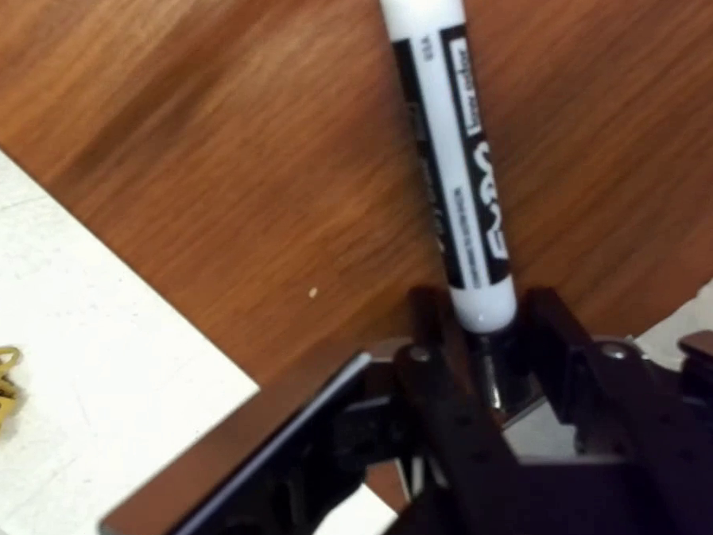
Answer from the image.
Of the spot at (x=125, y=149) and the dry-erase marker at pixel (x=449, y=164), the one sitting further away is the spot at (x=125, y=149).
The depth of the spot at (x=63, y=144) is 16.1cm.
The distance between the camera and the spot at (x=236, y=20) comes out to 14.7cm.
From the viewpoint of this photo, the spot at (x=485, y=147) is 13.8cm away.
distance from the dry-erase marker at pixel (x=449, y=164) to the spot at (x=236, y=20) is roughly 6.4cm
